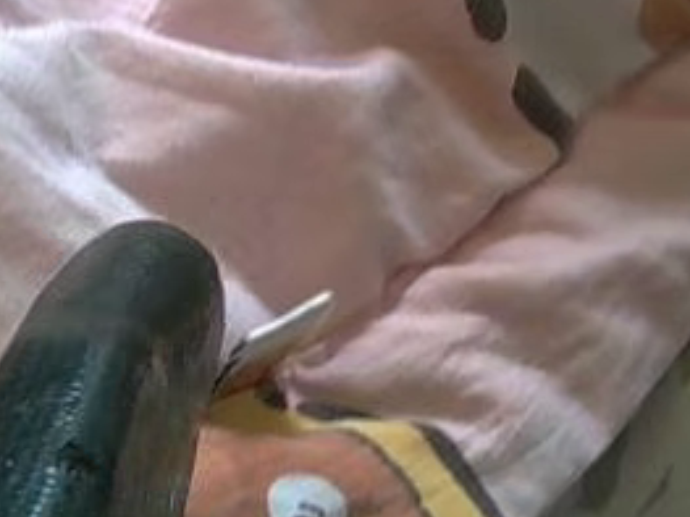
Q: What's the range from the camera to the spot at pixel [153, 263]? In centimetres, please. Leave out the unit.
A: 9.7
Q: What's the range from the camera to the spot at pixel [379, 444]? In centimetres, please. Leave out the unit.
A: 16.3
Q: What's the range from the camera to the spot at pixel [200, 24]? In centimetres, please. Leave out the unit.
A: 18.2
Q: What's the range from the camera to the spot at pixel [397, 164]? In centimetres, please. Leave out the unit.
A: 18.4
